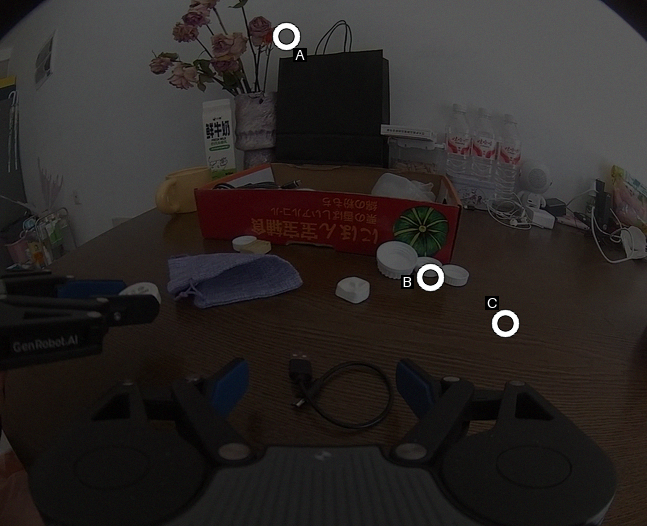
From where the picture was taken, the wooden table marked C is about 9.0 in away.
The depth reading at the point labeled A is 22.9 in.
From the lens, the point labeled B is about 11.6 in away.
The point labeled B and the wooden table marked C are 3.7 in apart.
